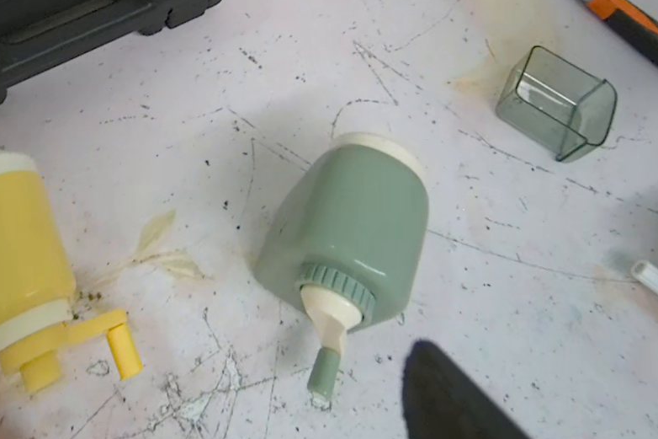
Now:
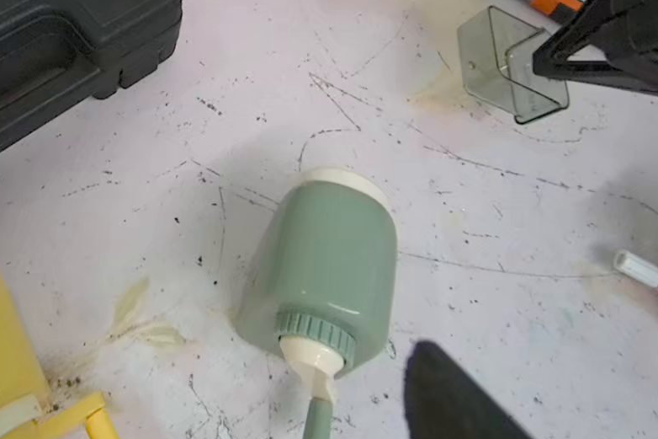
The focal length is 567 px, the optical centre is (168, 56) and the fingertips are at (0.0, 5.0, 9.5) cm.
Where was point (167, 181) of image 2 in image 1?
[202, 124]
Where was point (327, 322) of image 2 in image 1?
[351, 278]
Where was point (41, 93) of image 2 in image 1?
[91, 20]
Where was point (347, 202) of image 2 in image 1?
[387, 169]
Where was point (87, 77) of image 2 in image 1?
[137, 10]
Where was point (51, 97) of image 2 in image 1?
[101, 25]
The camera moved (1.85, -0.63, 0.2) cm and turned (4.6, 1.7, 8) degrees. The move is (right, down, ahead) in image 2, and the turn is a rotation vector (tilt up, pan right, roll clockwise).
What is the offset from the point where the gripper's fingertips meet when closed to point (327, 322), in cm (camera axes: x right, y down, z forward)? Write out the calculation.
In image 1: (351, 278)
Lens distortion: small
Corrected for the turn = (351, 278) rotated by (-4.6, -1.7, -8) degrees = (371, 302)
Disparity in x = 371 − 327 = 44 px
Pixels from centre = 371 − 168 = 203 px
Depth = (focal length × move right − pixels from centre × move ahead) / disparity = (567 × 1.85 − 203 × 0.2) / 44 = (1048.95 − 40.6) / 44 = 1008.35 / 44 = 22.9 cm
Right of the camera ≈ 6.5 cm
Down from the camera ≈ 10.1 cm
From the fingertips = (right, down, depth) − fingertips = (6.5, 10.1, 22.9) − (0.0, 5.0, 9.5) = (6.5, 5.1, 13.4) cm
If I closed now, would that point be between the fingertips? no
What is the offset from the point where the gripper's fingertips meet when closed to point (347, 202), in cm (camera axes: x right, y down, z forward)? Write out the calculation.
In image 1: (387, 169)
Lens distortion: small
Corrected for the turn = (387, 169) rotated by (-4.6, -1.7, -8) degrees = (388, 185)
Disparity in x = 388 − 347 = 41 px
Pixels from centre = 388 − 168 = 220 px
Depth = (focal length × move right − pixels from centre × move ahead) / disparity = (567 × 1.85 − 220 × 0.2) / 41 = (1048.95 − 44) / 41 = 1004.95 / 41 = 24.5 cm
Right of the camera ≈ 7.8 cm
Down from the camera ≈ 6.0 cm
From the fingertips = (right, down, depth) − fingertips = (7.8, 6.0, 24.5) − (0.0, 5.0, 9.5) = (7.8, 1.0, 15.0) cm
If I closed now, would that point be between the fingertips? no
